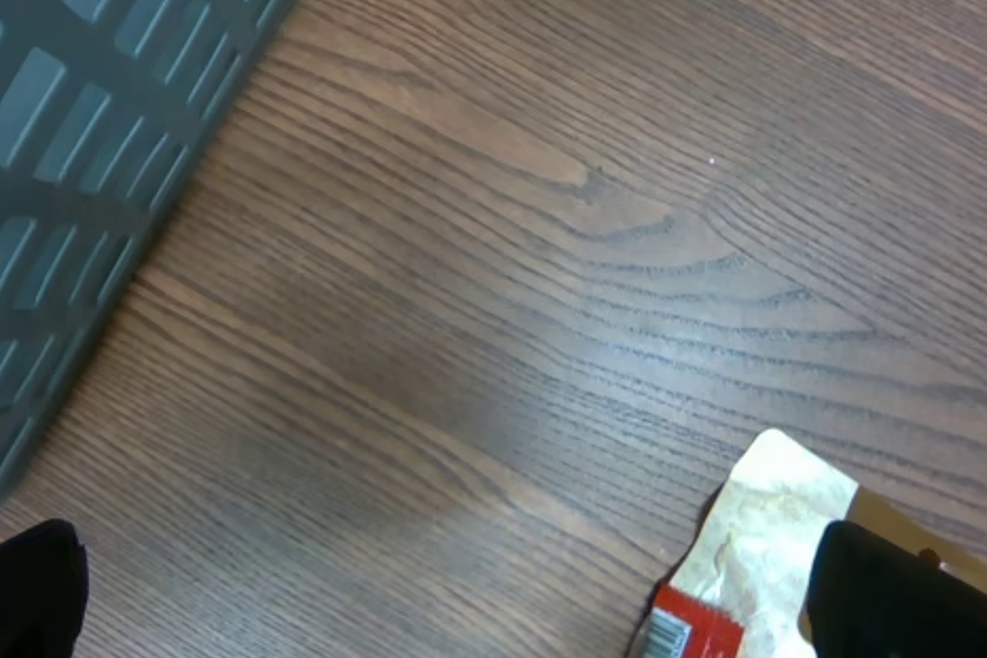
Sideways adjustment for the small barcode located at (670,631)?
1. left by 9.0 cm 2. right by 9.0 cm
2.
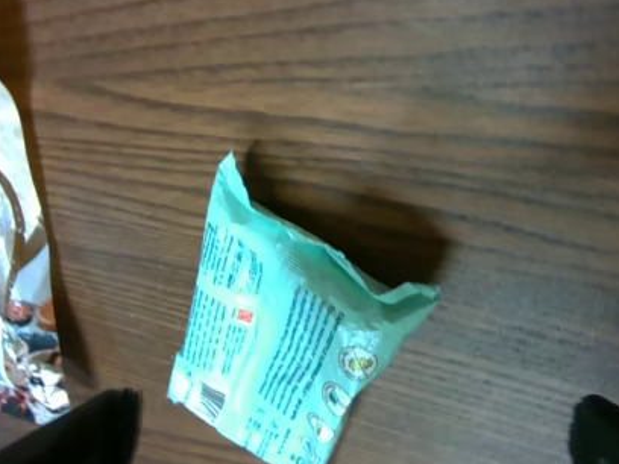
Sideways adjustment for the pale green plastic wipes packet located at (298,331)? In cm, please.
left by 1.9 cm
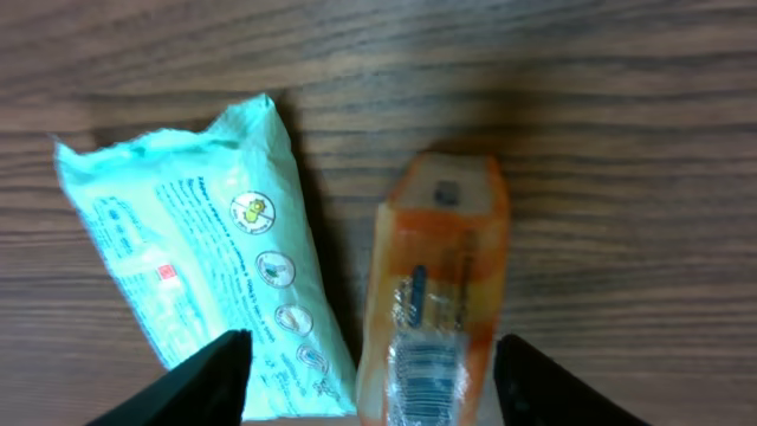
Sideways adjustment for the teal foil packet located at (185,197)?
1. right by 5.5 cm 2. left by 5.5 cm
2.
